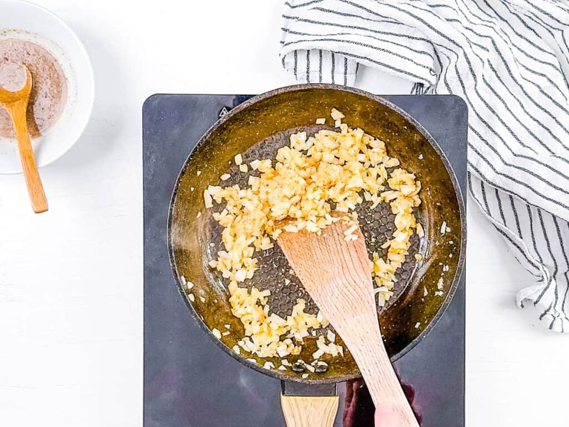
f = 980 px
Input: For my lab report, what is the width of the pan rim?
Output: 26.0 cm
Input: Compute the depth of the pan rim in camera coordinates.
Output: 85.2 cm
